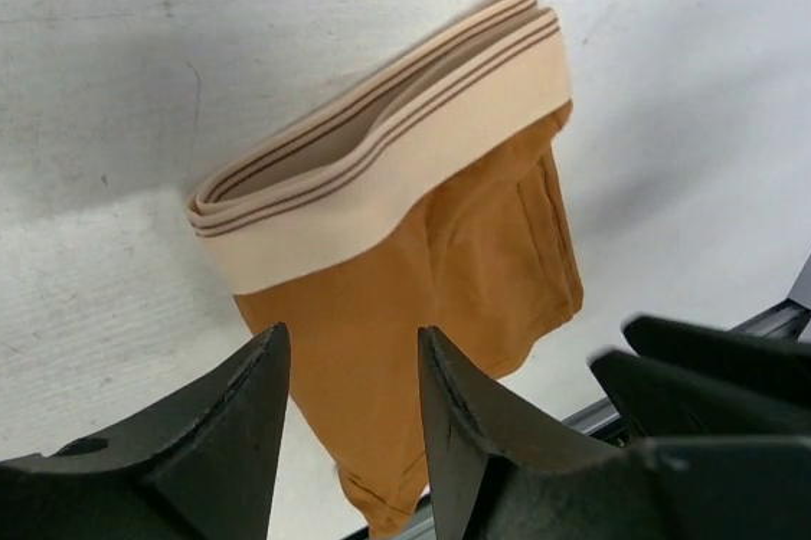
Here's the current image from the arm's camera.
(1) In a straight line, how far is the brown fabric at pixel column 478, row 264 from the fingertips? [cm] Write numbers in words.
Solution: Fourteen centimetres
(2) Estimate depth: the underwear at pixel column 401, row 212. [cm] Write numbers in words.
Solution: Twenty-one centimetres
(3) Relative to my gripper, is the underwear on the left or the right?
Solution: Right
